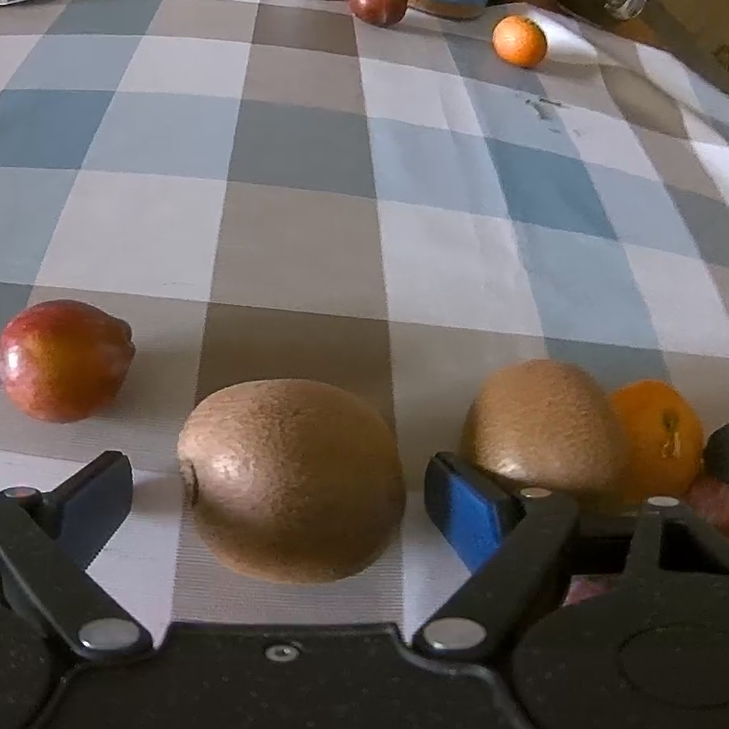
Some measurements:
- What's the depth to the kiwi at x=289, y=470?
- 11.8 cm
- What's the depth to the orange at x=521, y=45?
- 32.6 cm
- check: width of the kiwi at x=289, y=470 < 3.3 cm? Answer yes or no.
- no
